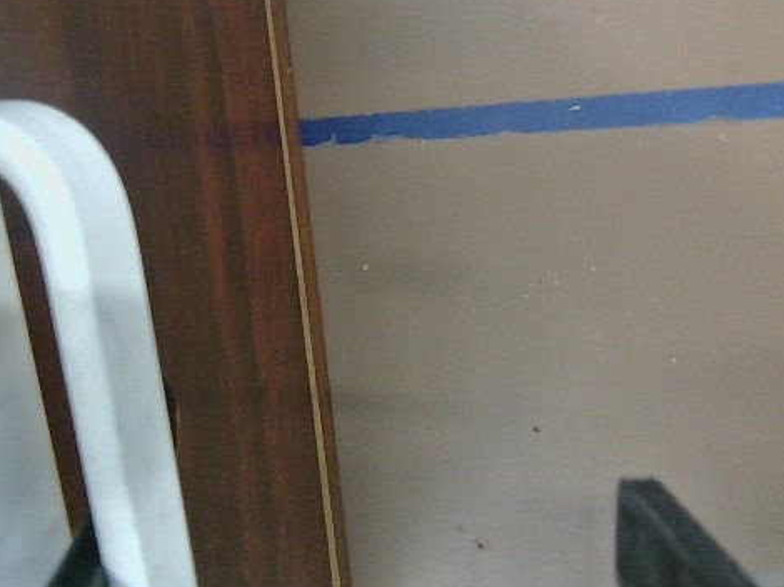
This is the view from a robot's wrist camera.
Starting from the current fingertip position, how should the arm move in the gripper frame to reach the rounded white bar handle located at (65, 319) (centimetres)?
4.9 cm to the left, 4.9 cm up, 4.4 cm back
